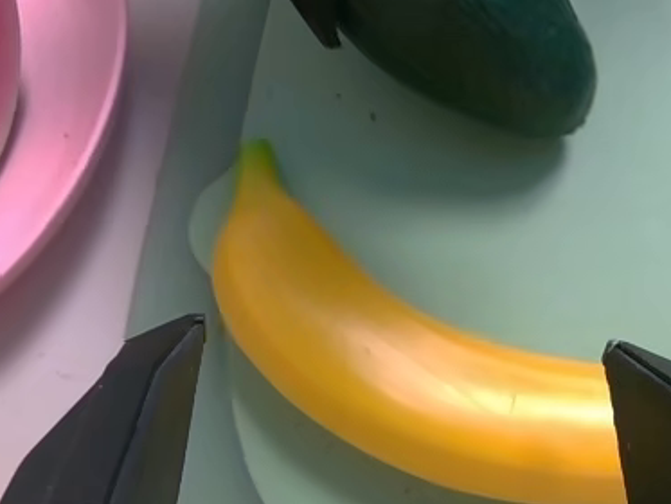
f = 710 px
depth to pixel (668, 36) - 219 millimetres
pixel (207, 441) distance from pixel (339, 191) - 81 millimetres
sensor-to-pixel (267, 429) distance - 189 millimetres
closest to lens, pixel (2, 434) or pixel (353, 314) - pixel (353, 314)
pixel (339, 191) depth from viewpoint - 213 millimetres
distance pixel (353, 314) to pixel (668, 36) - 135 millimetres
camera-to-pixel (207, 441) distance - 191 millimetres
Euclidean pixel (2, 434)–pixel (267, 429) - 76 millimetres
